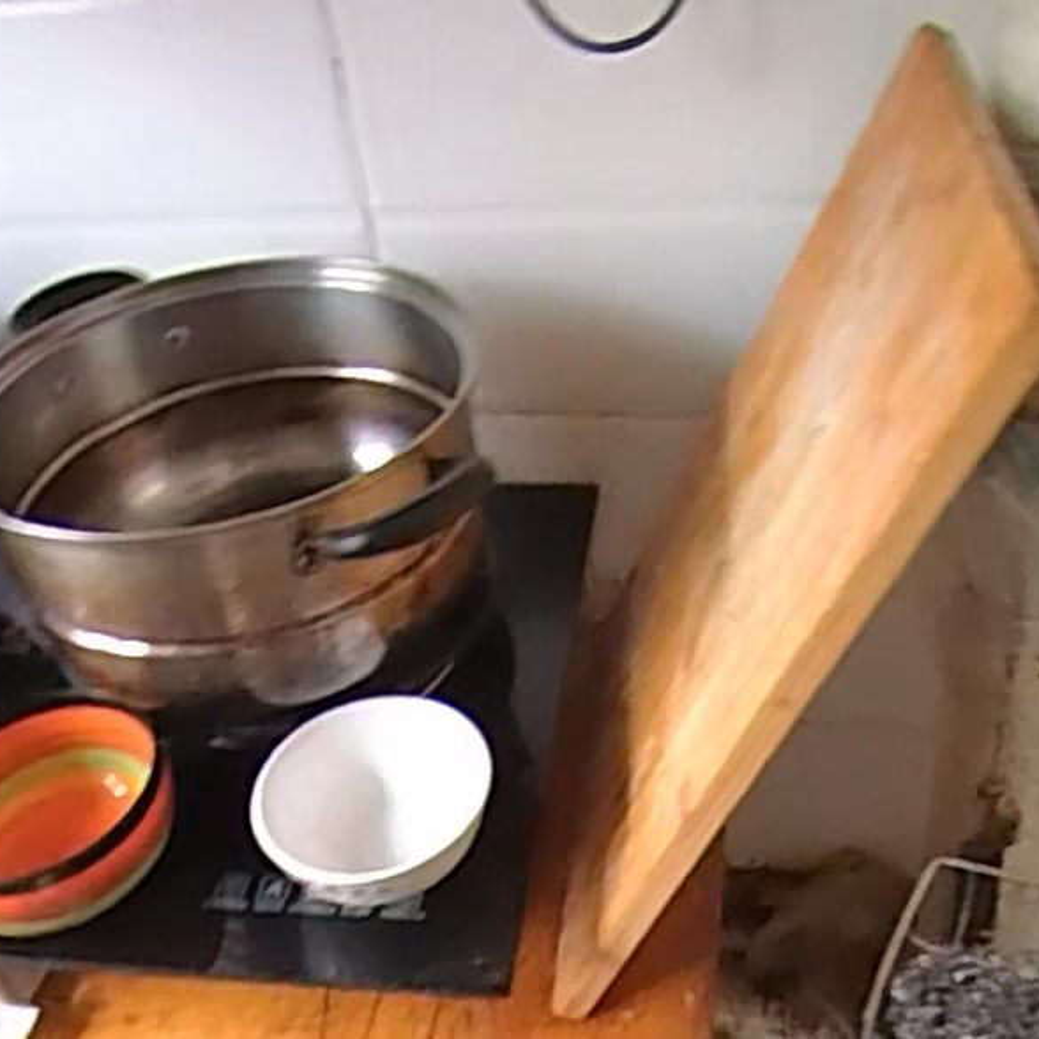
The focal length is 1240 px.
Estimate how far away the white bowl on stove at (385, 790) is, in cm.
62.1
